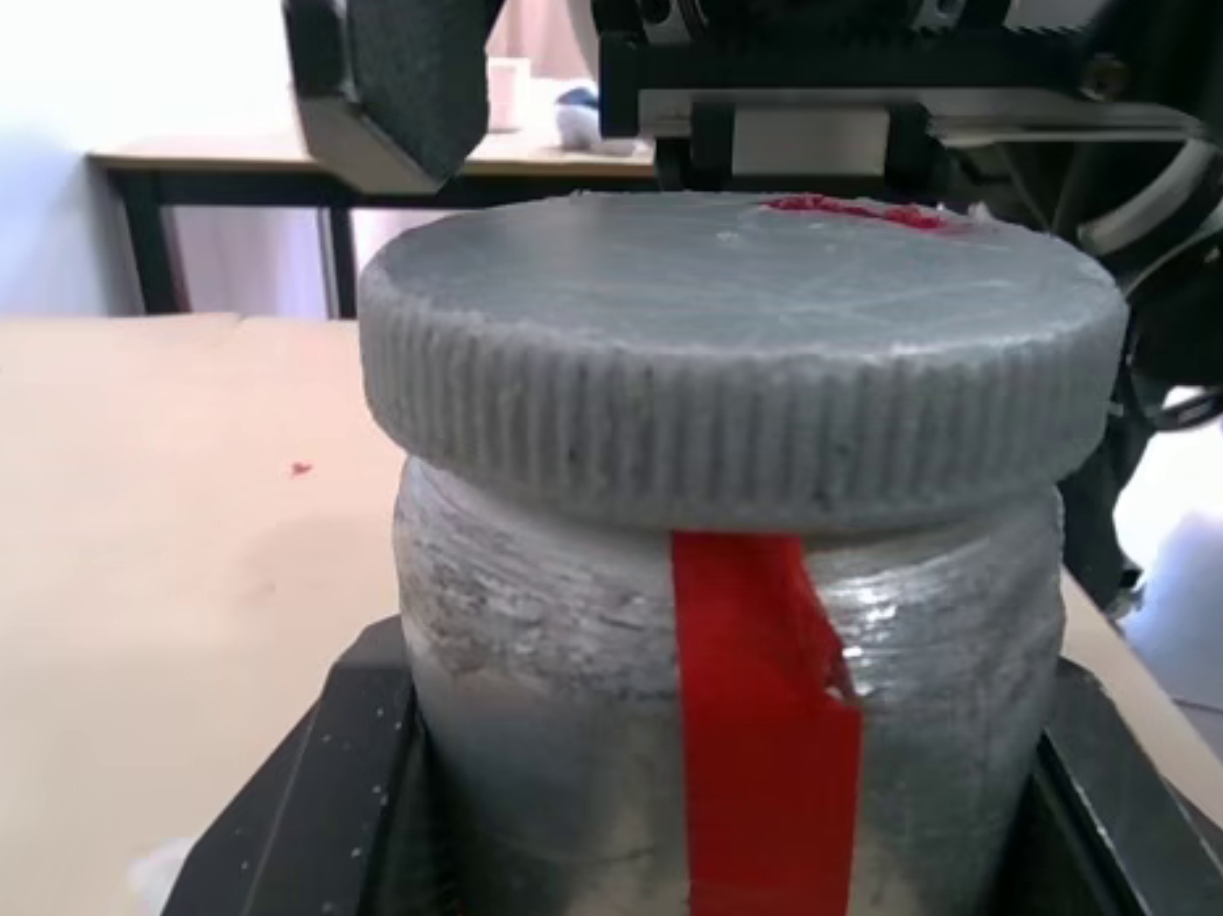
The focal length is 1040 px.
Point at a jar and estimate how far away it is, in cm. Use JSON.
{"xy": [615, 379], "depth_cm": 5.5}
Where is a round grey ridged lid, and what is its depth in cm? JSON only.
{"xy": [678, 360], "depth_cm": 5.4}
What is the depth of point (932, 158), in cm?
12.6
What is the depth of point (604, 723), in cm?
6.0
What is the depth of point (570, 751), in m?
0.06
